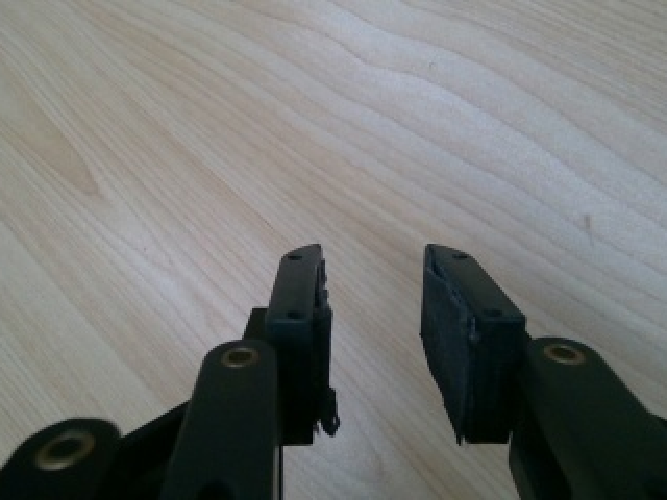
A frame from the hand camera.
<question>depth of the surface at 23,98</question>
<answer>It's about 20.9 cm away.</answer>
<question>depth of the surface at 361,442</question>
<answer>It's about 14.5 cm away.</answer>
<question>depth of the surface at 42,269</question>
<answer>It's about 18.7 cm away.</answer>
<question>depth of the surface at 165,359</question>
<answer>It's about 16.6 cm away.</answer>
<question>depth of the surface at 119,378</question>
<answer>It's about 16.9 cm away.</answer>
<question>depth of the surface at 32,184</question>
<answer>It's about 19.8 cm away.</answer>
